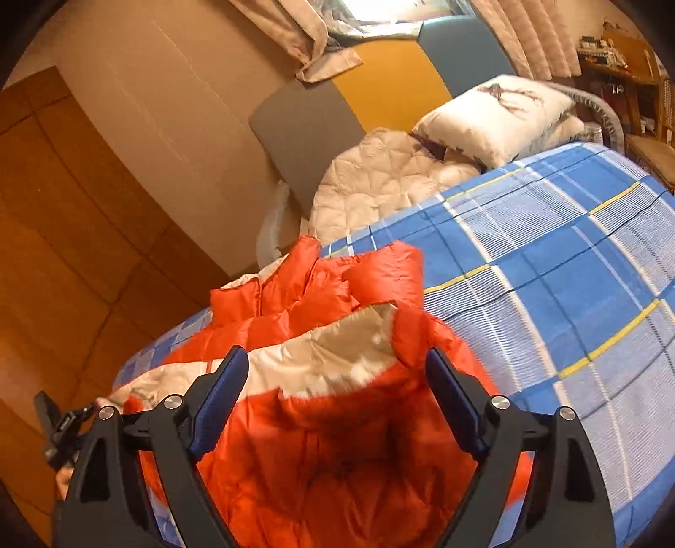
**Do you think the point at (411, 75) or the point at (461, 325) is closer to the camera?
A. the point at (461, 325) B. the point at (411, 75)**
A

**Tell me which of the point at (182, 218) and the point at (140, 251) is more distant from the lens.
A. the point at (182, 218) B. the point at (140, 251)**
A

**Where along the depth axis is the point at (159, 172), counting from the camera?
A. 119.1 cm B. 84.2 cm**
A

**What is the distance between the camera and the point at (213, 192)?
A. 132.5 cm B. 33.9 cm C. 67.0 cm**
A

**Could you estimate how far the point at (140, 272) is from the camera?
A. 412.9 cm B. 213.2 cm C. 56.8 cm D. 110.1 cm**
D

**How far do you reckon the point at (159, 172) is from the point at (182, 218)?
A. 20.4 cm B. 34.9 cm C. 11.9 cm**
B

